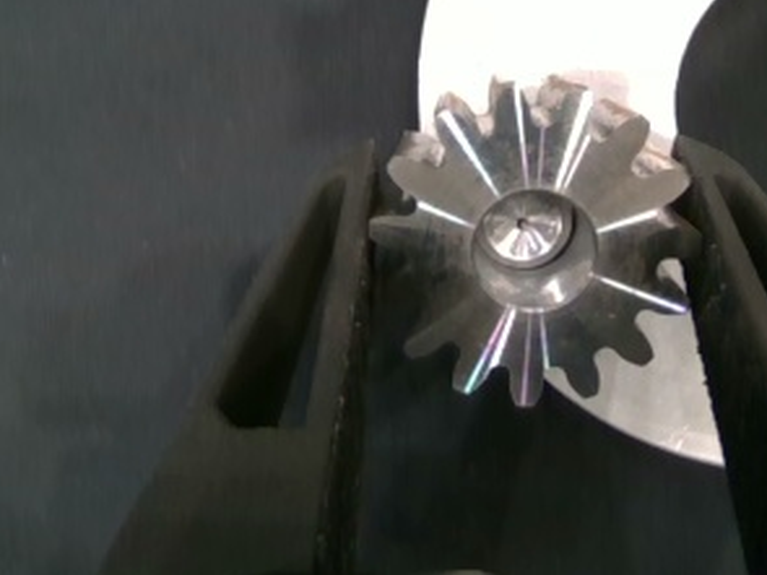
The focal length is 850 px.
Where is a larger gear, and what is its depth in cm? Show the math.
Pixel: (539, 235)
Opposite edges: (401, 255), (688, 227)
Size in the image = √((688 − 401)² + (255 − 227)²) = 288 px
True size ≈ 3.6 cm
Distance = focal length × true size ÷ size in the image = 850 × 3.6 ÷ 288 = 10.6 cm
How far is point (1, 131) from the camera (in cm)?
16.1
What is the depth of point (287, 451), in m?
0.073
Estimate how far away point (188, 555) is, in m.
0.066
